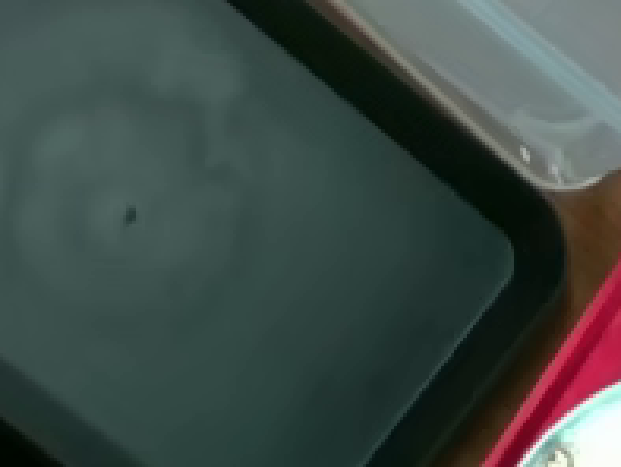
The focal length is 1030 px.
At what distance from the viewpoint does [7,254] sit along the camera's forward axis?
38.0 centimetres

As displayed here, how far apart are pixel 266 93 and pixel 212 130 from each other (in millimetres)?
24

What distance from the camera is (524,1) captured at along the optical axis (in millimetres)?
390

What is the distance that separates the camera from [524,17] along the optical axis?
0.390m

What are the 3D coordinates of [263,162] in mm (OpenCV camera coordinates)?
(-16, -25, 384)

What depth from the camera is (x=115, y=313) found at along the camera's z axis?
1.239 feet

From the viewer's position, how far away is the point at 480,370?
36.8 cm

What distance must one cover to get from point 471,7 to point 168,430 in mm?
186

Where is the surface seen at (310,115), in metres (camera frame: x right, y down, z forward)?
(0.001, -0.043, 0.387)

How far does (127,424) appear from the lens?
373mm

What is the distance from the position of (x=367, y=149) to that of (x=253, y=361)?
8.8 cm

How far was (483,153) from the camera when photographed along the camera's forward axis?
0.376 m

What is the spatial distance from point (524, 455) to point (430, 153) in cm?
11.7

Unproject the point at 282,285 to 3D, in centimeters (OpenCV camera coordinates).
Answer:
(-0.9, 1.9, 37.9)

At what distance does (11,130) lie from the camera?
38.5 centimetres

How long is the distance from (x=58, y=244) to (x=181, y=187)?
1.87 inches

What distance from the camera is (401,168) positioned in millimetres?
385
